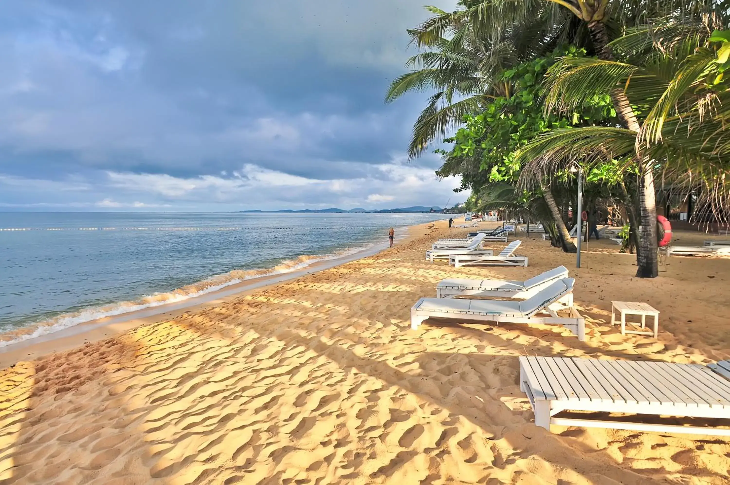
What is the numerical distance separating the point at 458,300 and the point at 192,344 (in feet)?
12.8

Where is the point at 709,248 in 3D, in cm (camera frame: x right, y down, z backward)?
(996, 19, -1032)

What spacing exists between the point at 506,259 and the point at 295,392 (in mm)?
8180

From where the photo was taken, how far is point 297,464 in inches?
93.3

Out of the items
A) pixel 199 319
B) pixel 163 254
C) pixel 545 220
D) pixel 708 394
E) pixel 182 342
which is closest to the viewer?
pixel 708 394

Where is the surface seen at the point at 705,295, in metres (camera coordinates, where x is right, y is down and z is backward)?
(5.58, 0.88, -5.84)

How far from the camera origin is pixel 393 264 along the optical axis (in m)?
12.1

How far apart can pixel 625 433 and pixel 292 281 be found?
996 centimetres

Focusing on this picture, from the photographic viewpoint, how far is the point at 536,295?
15.2 feet

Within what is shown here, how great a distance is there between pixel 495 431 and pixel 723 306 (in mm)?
4984

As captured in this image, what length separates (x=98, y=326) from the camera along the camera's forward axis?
779 cm

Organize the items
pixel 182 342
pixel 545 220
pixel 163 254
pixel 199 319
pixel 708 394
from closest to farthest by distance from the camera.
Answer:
pixel 708 394 < pixel 182 342 < pixel 199 319 < pixel 545 220 < pixel 163 254

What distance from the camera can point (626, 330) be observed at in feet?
14.4

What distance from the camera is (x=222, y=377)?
12.6 ft

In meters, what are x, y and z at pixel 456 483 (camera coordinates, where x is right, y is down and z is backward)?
(0.54, 1.43, -2.12)

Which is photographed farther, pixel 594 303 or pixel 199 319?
pixel 199 319

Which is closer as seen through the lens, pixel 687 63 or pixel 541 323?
pixel 687 63

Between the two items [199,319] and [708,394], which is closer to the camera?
[708,394]

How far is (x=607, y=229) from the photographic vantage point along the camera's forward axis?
17.6 metres

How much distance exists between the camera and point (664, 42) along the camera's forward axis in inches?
186

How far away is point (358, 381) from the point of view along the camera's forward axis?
11.4 ft

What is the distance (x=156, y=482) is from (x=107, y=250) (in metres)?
30.2

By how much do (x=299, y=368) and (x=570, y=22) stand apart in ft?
28.4
